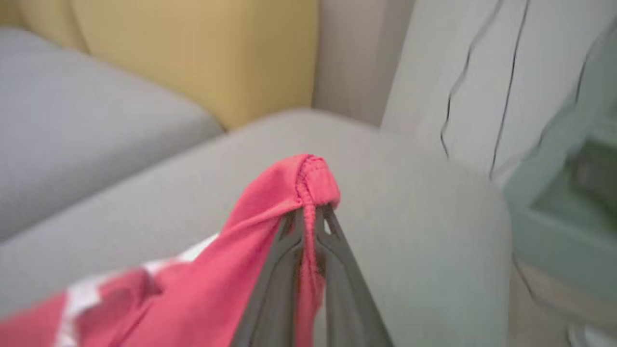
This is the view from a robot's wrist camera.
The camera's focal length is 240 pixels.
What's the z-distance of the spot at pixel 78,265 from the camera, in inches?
9.3 in
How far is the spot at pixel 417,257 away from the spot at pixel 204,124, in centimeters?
61.2 cm
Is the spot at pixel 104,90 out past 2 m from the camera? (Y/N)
N
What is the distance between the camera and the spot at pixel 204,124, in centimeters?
65.0 cm
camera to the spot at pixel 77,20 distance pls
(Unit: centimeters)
103.4 cm
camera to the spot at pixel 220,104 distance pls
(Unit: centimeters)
64.3 cm
